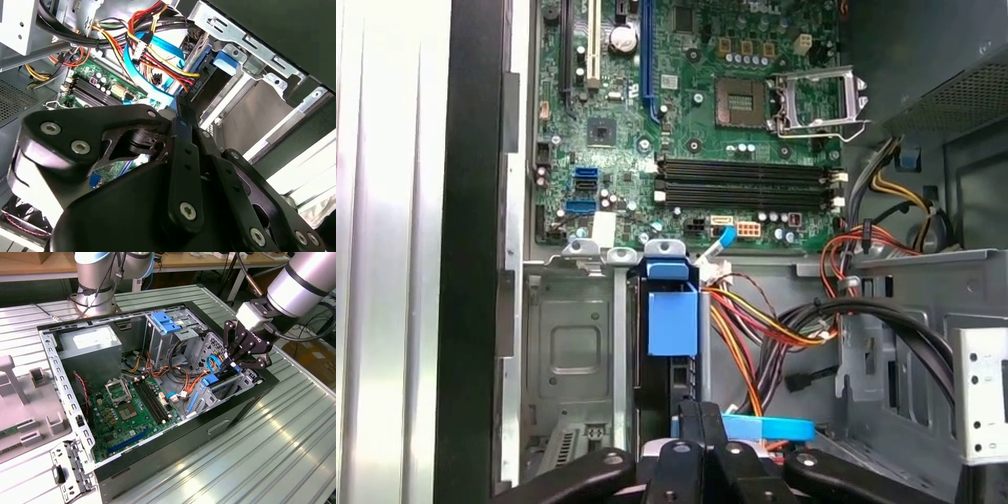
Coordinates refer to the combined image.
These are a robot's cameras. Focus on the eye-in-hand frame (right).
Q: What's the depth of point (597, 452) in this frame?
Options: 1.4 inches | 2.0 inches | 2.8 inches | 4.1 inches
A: 4.1 inches
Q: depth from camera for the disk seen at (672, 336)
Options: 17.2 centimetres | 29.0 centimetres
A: 17.2 centimetres
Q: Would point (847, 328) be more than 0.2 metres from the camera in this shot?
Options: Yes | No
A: Yes
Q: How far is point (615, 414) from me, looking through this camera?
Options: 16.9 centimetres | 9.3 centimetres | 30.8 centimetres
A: 16.9 centimetres
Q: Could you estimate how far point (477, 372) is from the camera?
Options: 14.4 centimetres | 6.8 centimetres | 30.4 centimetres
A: 14.4 centimetres
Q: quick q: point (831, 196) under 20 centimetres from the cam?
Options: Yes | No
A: No
